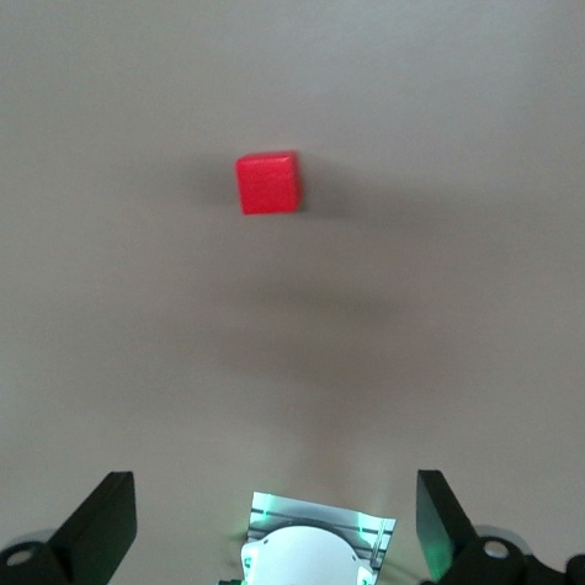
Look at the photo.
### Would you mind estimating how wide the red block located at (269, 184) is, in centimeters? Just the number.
5.3

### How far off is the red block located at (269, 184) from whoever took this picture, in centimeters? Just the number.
41.5

